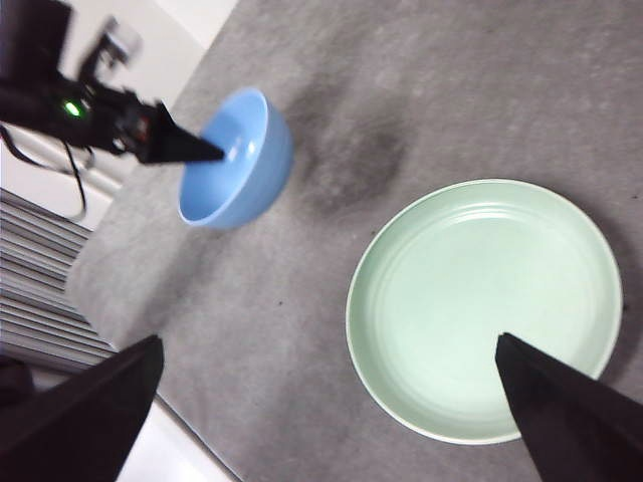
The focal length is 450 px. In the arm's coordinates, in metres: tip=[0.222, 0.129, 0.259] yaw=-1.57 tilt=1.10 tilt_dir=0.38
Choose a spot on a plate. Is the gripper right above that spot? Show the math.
Plate: pixel (484, 306)
Spot straight below the gripper: (548, 466)
Offset right in the image ≈ -0.015 m
Offset up in the image ≈ 0.108 m
Image right, in the arm's axes = (cos(yaw), sin(yaw)) = (cos(-1.57), sin(-1.57)) = (0.001, -1.000)
Image up, in the arm's axes = (-sin(yaw), cos(yaw)) = (1.000, 0.001)
Move = offset right × image right + offset up × image up = -0.015 × (0.001, -1.000) + 0.108 × (1.000, 0.001) = (0.108, 0.015) m
Target = tip + move = (0.222, 0.129) + (0.108, 0.015) = (0.330, 0.144) m
Length of the move = √(0.108² + 0.015²) = 0.109 m
Lined up (within 0.02 m)? 0.109 ≥ 0.02, so no
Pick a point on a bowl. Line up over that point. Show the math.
Bowl: pixel (236, 162)
Spot straight below the gripper: (548, 466)
Offset right in the image ≈ -0.202 m
Offset up in the image ≈ 0.279 m
Image right, in the arm's axes = (cos(yaw), sin(yaw)) = (cos(-1.57), sin(-1.57)) = (0.001, -1.000)
Image up, in the arm's axes = (-sin(yaw), cos(yaw)) = (1.000, 0.001)
Move = offset right × image right + offset up × image up = -0.202 × (0.001, -1.000) + 0.279 × (1.000, 0.001) = (0.279, 0.202) m
Target = tip + move = (0.222, 0.129) + (0.279, 0.202) = (0.501, 0.331) m
Length of the move = √(0.279² + 0.202²) = 0.344 m
Lined up before the move (within 0.02 m)? 0.344 ≥ 0.02, so no
